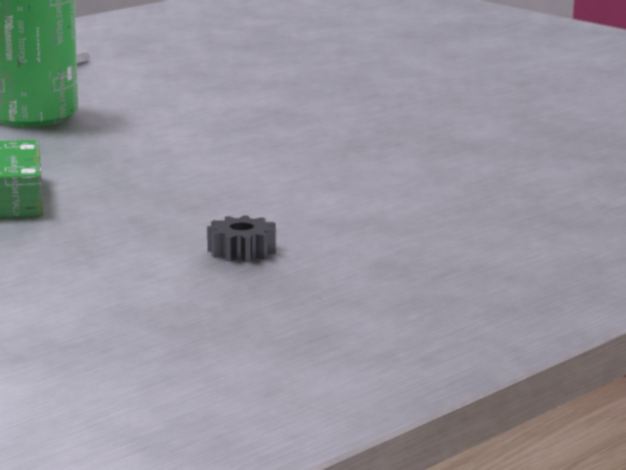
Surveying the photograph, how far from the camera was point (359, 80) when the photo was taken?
1.543m

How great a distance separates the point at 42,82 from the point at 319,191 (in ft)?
0.874

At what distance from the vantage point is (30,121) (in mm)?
1392

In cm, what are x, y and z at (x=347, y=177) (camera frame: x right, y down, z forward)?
(2.5, -4.1, 128.2)

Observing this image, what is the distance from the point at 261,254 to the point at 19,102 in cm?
35.0

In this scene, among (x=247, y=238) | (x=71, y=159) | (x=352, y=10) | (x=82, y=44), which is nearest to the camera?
(x=247, y=238)

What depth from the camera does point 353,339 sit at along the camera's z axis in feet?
3.283

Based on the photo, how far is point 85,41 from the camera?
1.671m

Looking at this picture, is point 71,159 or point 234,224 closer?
point 234,224

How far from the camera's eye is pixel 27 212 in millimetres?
1192

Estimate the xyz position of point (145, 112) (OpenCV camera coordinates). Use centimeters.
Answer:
(-13.6, -9.9, 144.2)

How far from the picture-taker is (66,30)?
1.386 metres

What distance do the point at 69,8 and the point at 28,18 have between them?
3.8 cm

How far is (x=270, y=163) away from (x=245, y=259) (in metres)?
0.211

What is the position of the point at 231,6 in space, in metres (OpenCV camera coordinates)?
(-0.083, -0.233, 1.823)

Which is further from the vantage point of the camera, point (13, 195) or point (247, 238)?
point (13, 195)

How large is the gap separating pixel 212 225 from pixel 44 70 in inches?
12.32

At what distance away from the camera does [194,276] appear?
3.580 feet

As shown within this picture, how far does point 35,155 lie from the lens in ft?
4.029

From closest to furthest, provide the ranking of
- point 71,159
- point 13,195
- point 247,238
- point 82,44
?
point 247,238
point 13,195
point 71,159
point 82,44

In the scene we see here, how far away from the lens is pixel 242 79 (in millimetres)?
1543

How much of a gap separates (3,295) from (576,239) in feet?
1.218

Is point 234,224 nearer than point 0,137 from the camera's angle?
Yes
